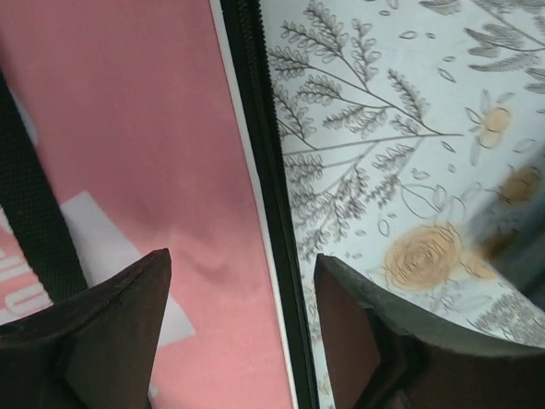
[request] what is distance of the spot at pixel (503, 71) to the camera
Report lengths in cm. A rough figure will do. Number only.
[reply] 17
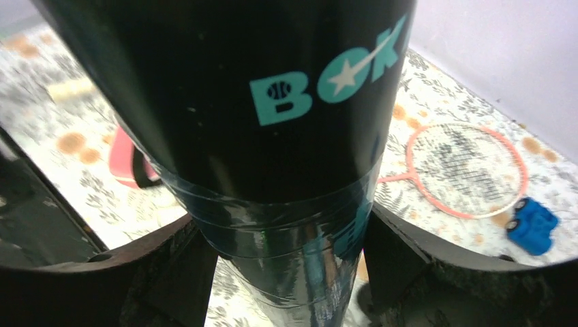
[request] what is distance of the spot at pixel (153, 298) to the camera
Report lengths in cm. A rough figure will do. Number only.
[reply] 7
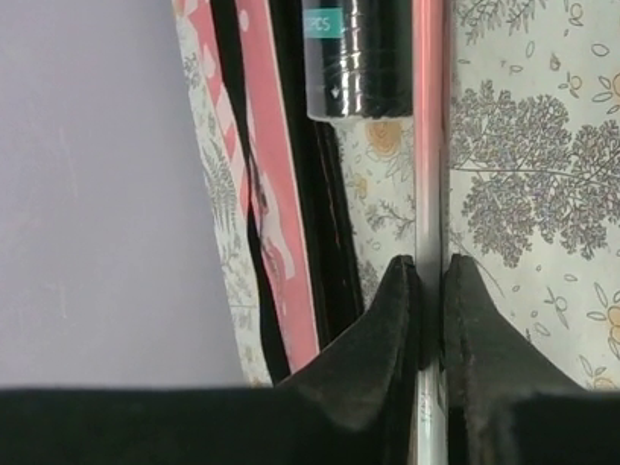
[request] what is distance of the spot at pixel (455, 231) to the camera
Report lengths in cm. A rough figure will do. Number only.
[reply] 35
